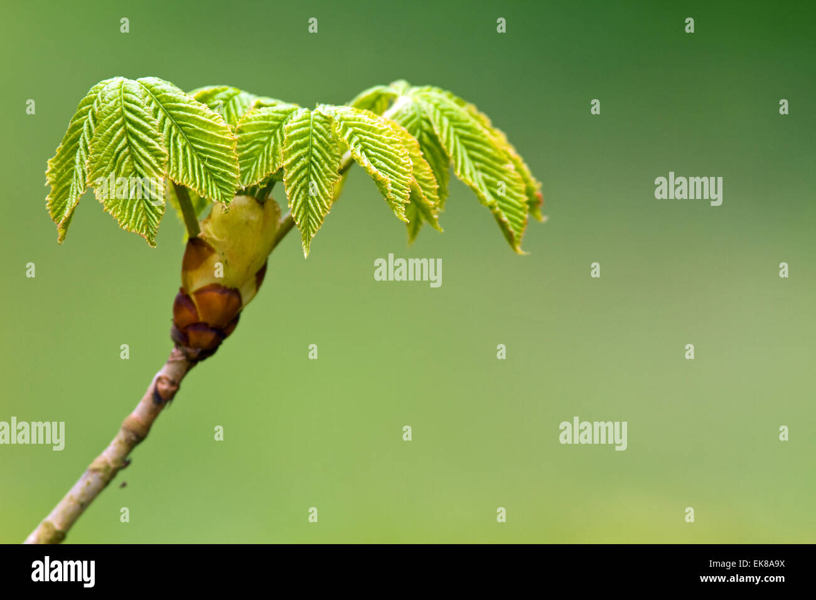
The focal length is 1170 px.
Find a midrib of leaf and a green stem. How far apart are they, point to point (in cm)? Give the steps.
Midrib of leaf: pixel (476, 174), depth ≈ 34.9 cm
Green stem: pixel (187, 211), depth ≈ 30.3 cm
Gap across the image ≈ 7.9 cm
Depth gap = 34.9 − 30.3 = 4.6 cm
Straight-line distance = √(gap across the image² + depth gap²) = √(7.9² + 4.6²) = 9.1 cm
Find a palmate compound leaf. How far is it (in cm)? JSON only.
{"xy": [141, 151], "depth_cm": 29.3}
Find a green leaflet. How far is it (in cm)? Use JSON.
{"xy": [129, 159], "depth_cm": 29.3}
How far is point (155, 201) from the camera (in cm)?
29.3
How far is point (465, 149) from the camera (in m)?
0.352
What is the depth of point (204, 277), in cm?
30.5
